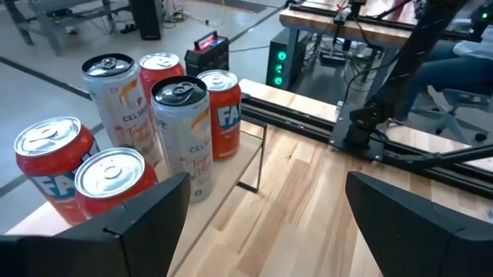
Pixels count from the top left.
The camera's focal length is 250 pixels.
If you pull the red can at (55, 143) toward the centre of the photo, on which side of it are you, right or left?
Right

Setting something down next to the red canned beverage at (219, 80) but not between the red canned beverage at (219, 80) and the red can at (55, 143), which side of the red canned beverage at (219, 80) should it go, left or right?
Right

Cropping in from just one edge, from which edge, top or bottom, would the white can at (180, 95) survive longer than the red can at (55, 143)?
Bottom

